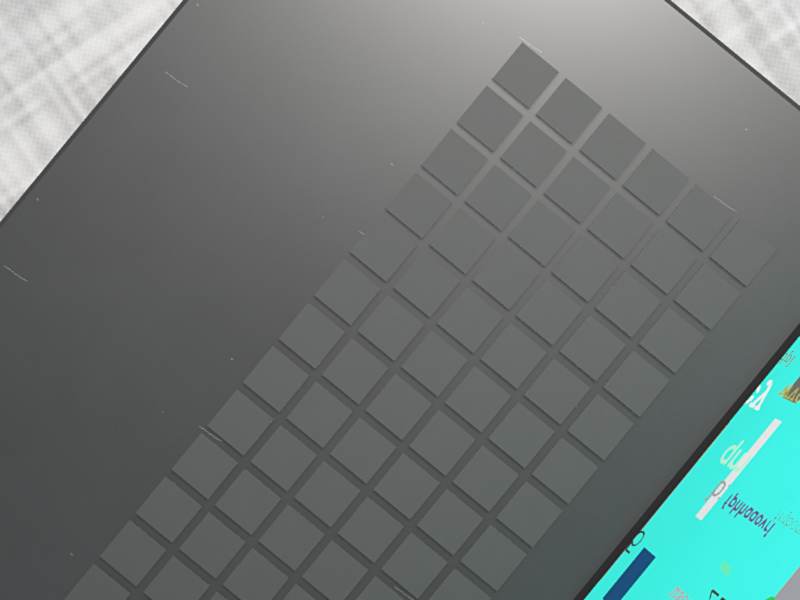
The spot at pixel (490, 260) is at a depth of 60.5 centimetres.
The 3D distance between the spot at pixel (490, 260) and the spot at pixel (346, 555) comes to 11.1 centimetres.
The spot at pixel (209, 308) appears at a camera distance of 60.6 centimetres.
